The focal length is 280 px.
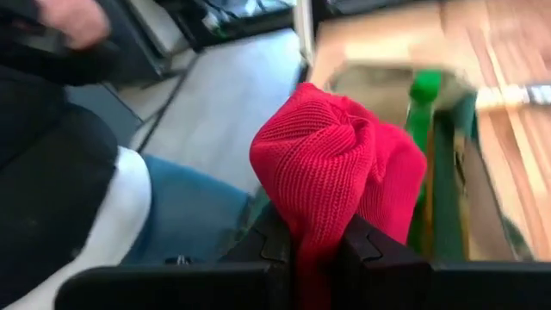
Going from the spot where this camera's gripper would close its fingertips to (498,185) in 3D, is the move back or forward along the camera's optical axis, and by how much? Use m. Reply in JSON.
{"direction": "forward", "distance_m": 0.135}

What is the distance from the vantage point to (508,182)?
24.3cm

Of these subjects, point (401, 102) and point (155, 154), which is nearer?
point (401, 102)

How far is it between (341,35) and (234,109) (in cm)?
136.6

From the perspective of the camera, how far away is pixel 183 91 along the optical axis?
2.13m

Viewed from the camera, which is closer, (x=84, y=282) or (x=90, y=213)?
(x=84, y=282)

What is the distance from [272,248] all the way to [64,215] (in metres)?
0.56

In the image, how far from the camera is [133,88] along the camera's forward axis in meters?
2.46

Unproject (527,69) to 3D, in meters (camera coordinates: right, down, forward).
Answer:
(0.272, -0.094, 0.303)

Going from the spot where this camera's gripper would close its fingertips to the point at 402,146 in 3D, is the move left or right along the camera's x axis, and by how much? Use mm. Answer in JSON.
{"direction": "right", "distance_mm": 36}

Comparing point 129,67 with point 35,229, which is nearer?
point 35,229

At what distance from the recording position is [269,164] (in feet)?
0.26

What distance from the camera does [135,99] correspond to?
2.32 m

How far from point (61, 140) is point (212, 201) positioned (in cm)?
30.4

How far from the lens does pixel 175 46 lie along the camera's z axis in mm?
2677

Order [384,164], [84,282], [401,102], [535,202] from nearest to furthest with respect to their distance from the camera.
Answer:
[84,282], [384,164], [535,202], [401,102]

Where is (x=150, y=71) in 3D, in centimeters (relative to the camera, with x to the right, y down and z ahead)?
(-112.4, -70.8, 237.5)

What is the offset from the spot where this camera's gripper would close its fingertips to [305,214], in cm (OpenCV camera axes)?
(-0.4, -0.3, -3.6)

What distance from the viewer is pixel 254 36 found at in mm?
552

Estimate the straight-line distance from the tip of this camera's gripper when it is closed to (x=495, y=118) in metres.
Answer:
0.28

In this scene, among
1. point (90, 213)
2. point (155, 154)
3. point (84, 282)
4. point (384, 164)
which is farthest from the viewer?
point (155, 154)

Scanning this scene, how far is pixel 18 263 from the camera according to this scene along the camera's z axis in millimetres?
410

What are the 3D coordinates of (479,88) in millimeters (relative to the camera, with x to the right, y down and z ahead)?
(223, -74, 310)

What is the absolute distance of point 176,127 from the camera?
6.131 feet

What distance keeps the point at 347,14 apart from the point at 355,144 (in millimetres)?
470

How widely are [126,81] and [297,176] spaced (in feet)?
9.34

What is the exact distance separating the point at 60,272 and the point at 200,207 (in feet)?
0.86
